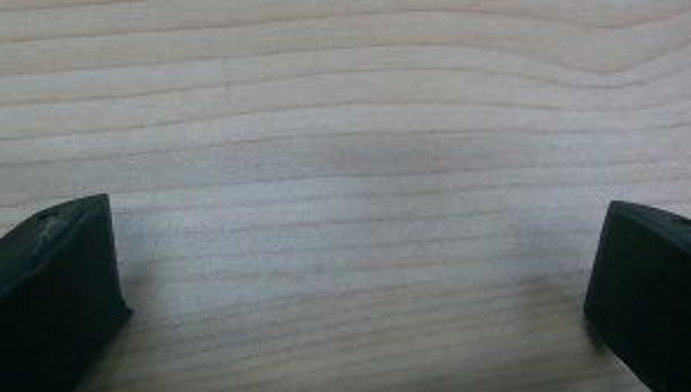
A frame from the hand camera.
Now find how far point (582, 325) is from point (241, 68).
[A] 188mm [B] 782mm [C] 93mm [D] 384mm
[C] 93mm
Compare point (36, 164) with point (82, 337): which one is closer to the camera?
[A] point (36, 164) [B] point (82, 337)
[B] point (82, 337)
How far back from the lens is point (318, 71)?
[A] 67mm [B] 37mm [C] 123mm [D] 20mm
[C] 123mm
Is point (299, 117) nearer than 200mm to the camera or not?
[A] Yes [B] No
[A] Yes
